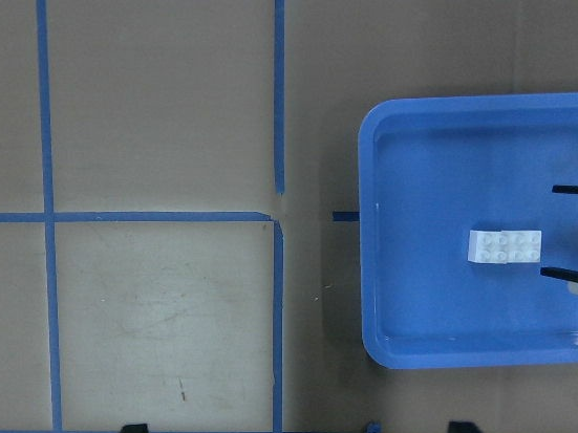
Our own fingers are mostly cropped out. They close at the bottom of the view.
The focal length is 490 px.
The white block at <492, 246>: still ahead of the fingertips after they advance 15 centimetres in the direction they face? Yes.
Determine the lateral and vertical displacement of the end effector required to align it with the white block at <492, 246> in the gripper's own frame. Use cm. 21.6 centimetres right, 2.7 centimetres up.
